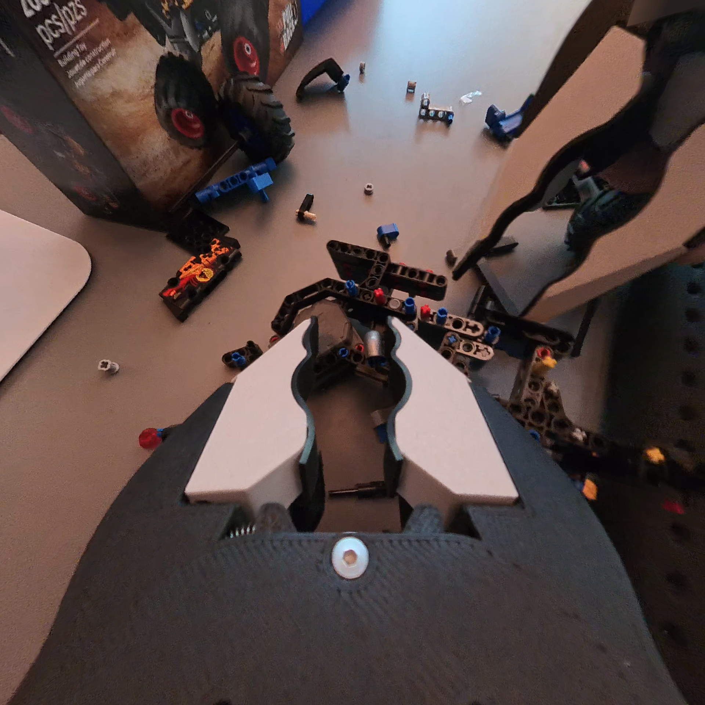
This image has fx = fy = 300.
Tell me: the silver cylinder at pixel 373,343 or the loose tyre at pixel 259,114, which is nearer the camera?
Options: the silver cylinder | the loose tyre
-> the silver cylinder
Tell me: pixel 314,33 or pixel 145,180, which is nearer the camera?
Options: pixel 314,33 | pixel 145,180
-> pixel 145,180
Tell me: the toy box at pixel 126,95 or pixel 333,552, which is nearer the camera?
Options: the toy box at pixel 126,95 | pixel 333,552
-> pixel 333,552
